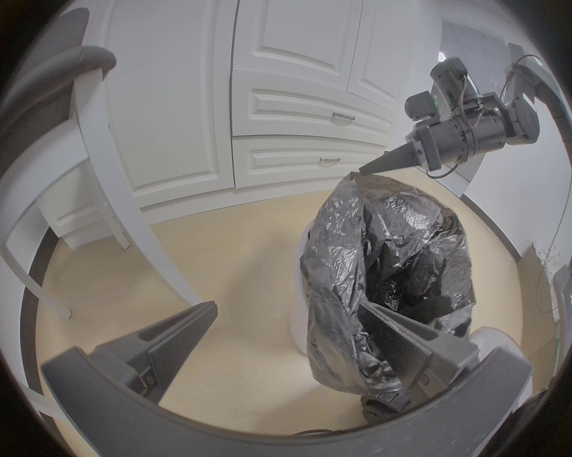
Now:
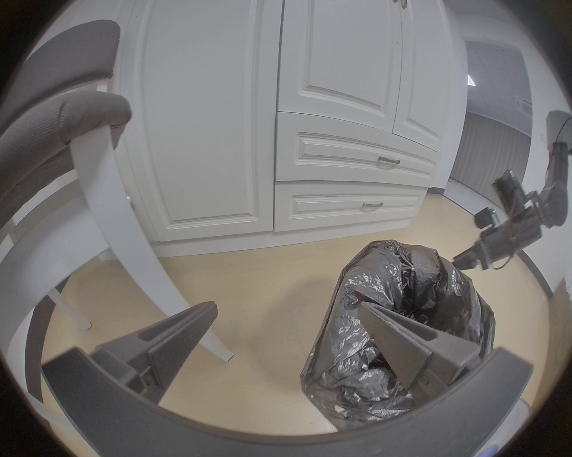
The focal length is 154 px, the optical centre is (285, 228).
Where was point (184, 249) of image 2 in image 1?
[149, 217]
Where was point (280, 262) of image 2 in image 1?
[244, 217]
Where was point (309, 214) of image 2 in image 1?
[269, 168]
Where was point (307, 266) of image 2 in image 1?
[270, 218]
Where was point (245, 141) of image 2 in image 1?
[201, 100]
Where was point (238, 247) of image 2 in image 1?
[202, 208]
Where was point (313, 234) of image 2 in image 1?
[275, 190]
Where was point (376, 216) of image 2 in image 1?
[335, 171]
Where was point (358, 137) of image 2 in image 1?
[311, 94]
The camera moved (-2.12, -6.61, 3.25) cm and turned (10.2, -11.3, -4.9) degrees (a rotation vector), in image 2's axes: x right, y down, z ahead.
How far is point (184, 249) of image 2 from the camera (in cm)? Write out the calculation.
In image 1: (149, 217)
Lens distortion: too large to triangulate
Estimated depth ≈ 48.8 cm
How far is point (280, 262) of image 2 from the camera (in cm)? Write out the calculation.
In image 1: (244, 217)
Lens distortion: small
Without the rotation = (244, 217) rotated by (-10.2, 11.3, 4.9) degrees = (275, 242)
Shift in y = 242 − 262 = -20 px
Pixels from centre = 242 − 228 = 14 px
Depth = (focal length × move down − pixels from centre × move ahead) ÷ shift = (154 × (-6.61) − 14 × 3.25) ÷ (-20) = (-1017.94 − 45.5) ÷ (-20) = -1063.44 ÷ (-20) = 53.2 cm
